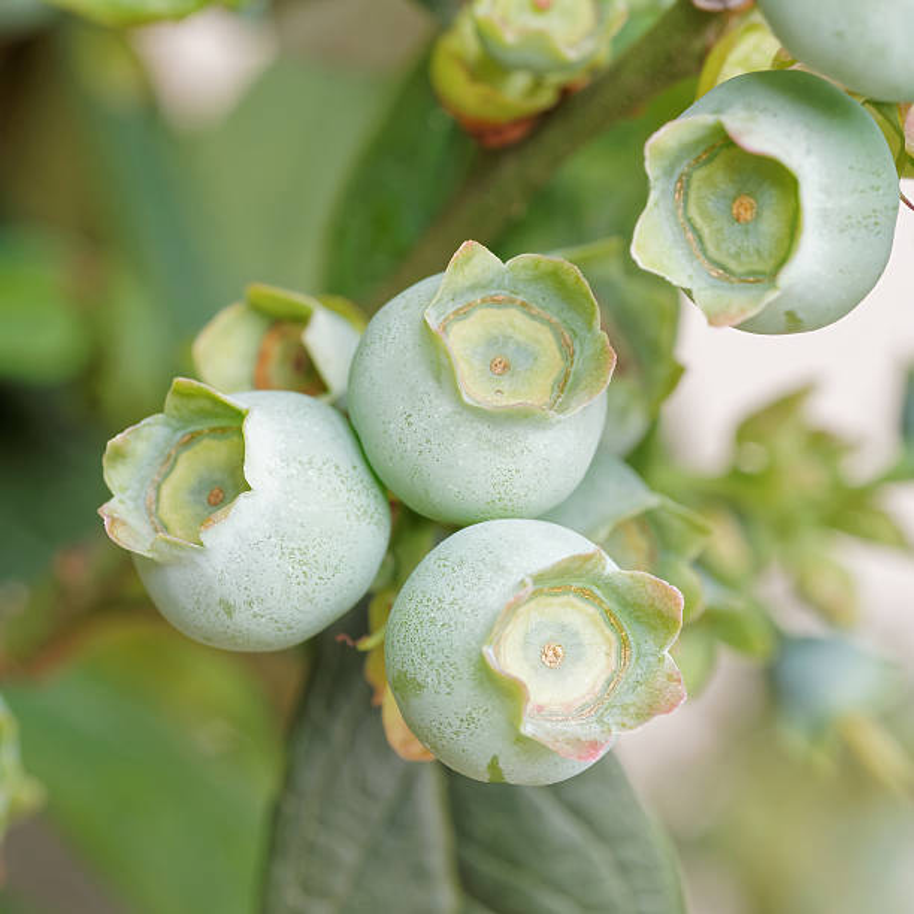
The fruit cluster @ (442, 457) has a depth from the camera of 0.08 m.
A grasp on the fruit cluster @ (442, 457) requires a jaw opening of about 0.03 m.
